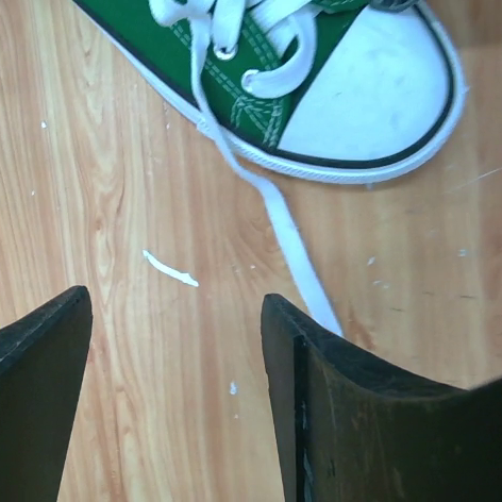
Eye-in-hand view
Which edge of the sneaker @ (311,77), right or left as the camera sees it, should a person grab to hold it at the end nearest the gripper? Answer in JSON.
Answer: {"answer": "left"}
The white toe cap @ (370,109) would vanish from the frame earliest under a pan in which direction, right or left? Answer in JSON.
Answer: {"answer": "left"}
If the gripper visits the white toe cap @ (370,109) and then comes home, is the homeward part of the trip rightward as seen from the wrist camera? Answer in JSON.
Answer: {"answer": "no"}
